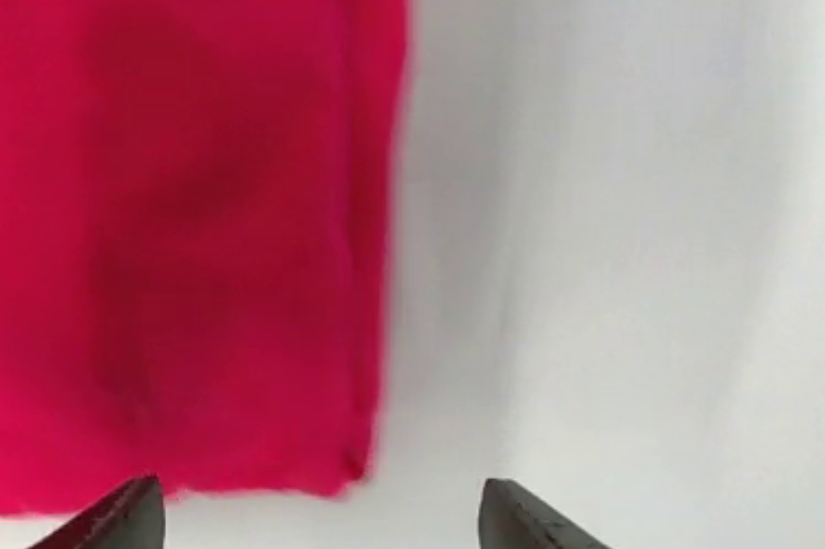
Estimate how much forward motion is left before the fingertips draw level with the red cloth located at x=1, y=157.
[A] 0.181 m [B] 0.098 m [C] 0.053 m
[C] 0.053 m
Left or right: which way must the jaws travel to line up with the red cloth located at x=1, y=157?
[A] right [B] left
[B] left
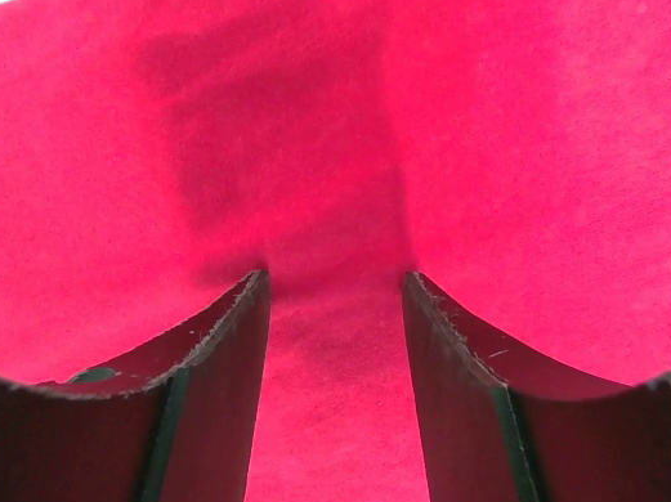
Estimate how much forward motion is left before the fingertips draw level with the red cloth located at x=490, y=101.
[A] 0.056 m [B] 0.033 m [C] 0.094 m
[B] 0.033 m
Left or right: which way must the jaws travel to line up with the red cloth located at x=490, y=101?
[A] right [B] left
[A] right
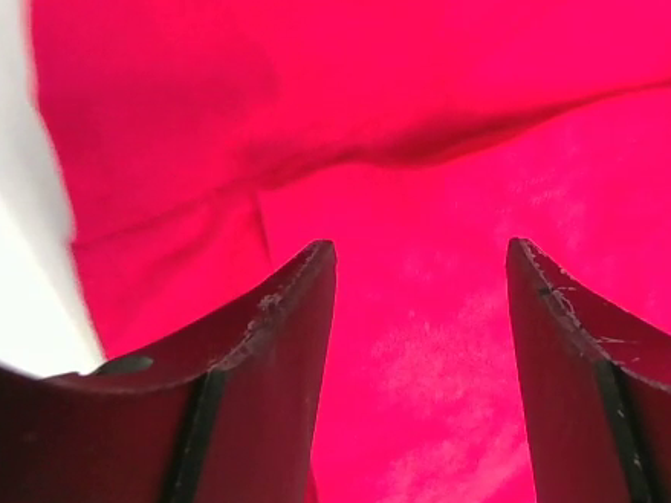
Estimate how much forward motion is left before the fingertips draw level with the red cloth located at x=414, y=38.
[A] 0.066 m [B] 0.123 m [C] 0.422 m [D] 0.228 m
[A] 0.066 m
